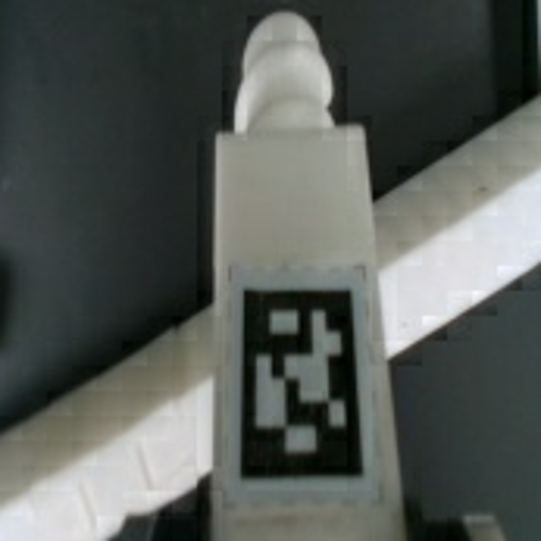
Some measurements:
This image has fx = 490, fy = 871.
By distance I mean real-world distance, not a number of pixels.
Query: For the log: distance between the spot at 539,498 and the spot at 182,51?
Result: approx. 20.9 centimetres
Query: please estimate depth for the spot at 182,51
Result: approx. 16.7 centimetres
Query: what depth is the spot at 480,201 at
Result: approx. 16.6 centimetres
Query: Which is the closer of the two, the spot at 539,498 or the spot at 345,20?
Result: the spot at 345,20
Query: Does the spot at 51,417 fall at a range of less than 40 centimetres from the camera?
Result: yes
Query: Camera-to-spot at 389,51 range?
Result: approx. 17.9 centimetres
Query: Can you measure the spot at 345,20 to the spot at 480,201?
Result: approx. 5.8 centimetres
